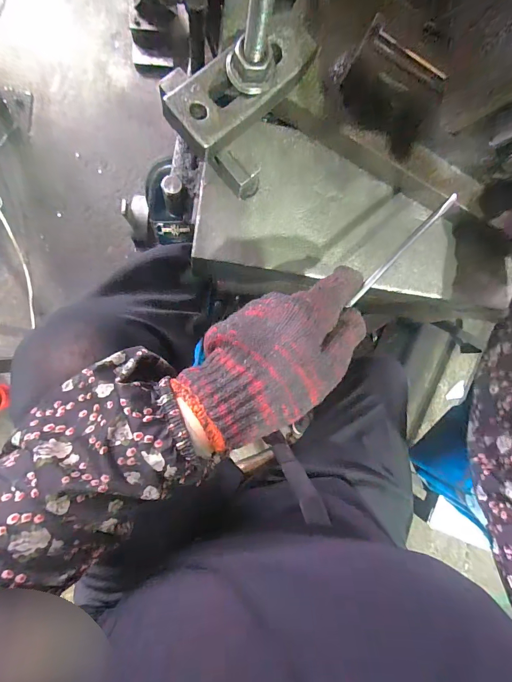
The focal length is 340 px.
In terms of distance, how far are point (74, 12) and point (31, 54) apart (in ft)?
0.626

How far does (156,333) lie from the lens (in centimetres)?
31.5

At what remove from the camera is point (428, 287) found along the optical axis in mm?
359

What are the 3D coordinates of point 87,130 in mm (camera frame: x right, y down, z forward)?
(-509, -638, 1033)

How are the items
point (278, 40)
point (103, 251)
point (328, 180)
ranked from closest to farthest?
point (278, 40) < point (328, 180) < point (103, 251)

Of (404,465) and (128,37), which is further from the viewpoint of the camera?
(128,37)

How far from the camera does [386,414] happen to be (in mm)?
528

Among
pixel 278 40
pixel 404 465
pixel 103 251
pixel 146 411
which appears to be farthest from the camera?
pixel 103 251

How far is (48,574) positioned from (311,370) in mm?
189

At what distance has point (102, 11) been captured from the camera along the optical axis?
1045 millimetres

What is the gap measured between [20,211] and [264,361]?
1148mm

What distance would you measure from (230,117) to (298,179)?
9.0cm

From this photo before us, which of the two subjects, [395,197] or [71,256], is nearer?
[395,197]

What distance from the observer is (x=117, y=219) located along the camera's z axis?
103.9 centimetres

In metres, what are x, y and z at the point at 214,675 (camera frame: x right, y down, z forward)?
(-0.020, 0.160, 0.163)

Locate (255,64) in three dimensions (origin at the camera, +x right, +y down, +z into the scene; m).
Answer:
(-0.001, -0.210, 0.259)

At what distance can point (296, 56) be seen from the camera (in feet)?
0.918

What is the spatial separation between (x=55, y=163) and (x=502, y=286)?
46.98 inches

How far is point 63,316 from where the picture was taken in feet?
0.810

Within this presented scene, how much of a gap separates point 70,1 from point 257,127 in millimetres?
1237

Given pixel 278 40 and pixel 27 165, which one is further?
pixel 27 165

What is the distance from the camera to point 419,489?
2.005ft

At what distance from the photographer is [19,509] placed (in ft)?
0.612
